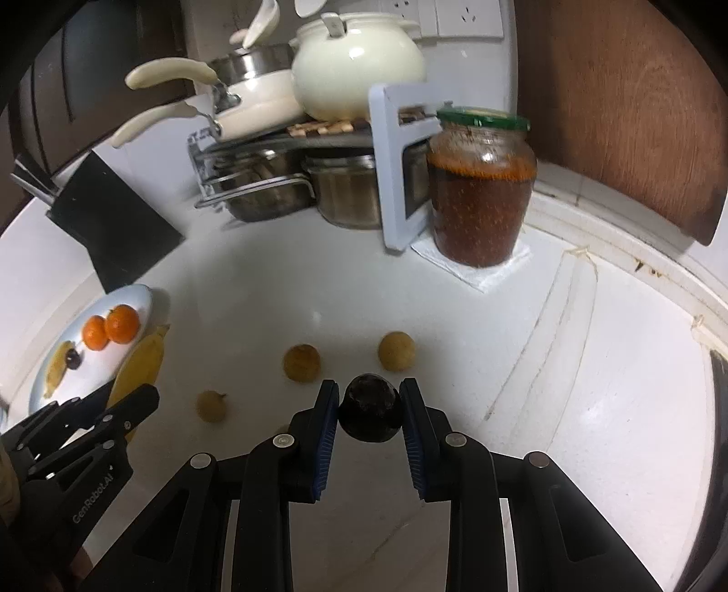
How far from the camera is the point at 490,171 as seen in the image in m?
0.184

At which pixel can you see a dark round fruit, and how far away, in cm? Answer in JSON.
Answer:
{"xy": [370, 412], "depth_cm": 10.4}

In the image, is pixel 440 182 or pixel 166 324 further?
pixel 166 324

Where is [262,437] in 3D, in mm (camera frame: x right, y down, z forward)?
(-71, 85, 167)

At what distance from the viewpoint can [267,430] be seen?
17.0 cm

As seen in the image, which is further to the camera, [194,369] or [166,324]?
[166,324]

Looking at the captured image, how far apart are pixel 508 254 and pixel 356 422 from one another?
23.0 centimetres

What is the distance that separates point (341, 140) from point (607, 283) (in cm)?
31.6

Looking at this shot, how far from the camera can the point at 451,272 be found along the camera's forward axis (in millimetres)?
260

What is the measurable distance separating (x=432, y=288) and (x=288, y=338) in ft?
0.442

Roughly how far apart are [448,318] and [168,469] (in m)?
0.256

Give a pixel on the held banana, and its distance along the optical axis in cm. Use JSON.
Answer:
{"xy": [139, 369], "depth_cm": 14.1}

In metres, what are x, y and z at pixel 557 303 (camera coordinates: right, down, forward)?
(0.177, -0.008, 0.219)

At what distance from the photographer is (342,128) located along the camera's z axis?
0.224 m

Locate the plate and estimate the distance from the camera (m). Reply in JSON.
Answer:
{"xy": [137, 301], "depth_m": 0.275}

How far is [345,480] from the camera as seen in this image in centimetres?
14.5

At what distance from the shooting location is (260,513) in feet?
0.154

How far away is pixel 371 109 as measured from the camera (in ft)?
0.566

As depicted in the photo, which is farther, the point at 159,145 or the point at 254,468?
the point at 159,145

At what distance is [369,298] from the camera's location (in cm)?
25.0
